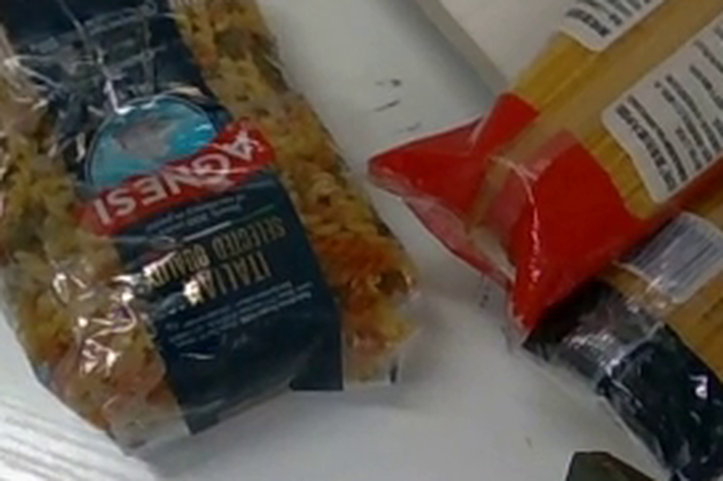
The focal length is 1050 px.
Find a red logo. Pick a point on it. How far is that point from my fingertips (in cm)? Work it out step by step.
Where the fingertips would meet: at (264, 472), depth ≈ 14.9 cm
Red logo: at (213, 171), depth ≈ 36.3 cm
Forward = object depth - fingertip depth = 36.3 - 14.9 = 21.4 cm
Right of the fingertips ≈ -2.6 cm
Down from the fingertips ≈ -7.7 cm
Distance = √(forward² + right² + down²) = √(21.4² + (-2.6)² + (-7.7)²) = 22.9 cm
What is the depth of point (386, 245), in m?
0.37
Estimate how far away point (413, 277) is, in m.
0.38
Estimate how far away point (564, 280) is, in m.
0.31
